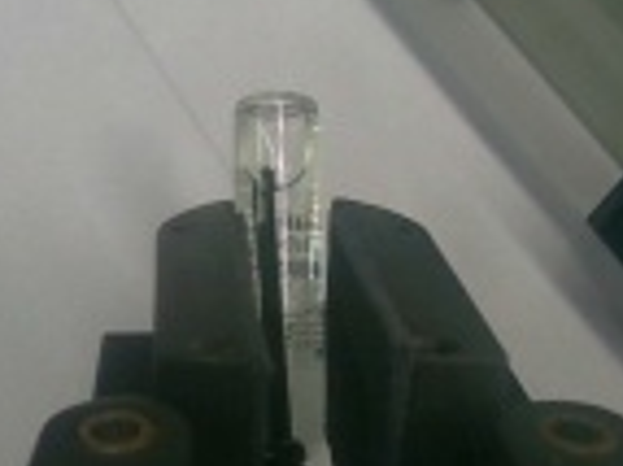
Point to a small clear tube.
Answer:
(276,185)

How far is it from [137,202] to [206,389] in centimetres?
8.4

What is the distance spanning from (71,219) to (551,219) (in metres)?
0.076

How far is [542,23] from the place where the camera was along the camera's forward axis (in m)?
0.144

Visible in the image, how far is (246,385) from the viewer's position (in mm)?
74

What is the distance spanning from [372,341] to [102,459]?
0.026 metres

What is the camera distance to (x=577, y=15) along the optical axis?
0.133 metres

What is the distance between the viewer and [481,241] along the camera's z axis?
0.151 m

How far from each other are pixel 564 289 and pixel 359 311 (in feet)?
0.233

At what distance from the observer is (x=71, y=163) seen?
15.6 cm

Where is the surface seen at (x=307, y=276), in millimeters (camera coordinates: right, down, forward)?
(-1, 4, 96)

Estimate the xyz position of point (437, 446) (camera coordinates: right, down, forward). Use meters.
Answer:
(0.009, 0.017, 0.075)

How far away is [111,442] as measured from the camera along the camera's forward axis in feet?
0.221

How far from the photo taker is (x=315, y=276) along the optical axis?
9.6 centimetres

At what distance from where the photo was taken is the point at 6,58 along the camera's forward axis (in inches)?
6.41
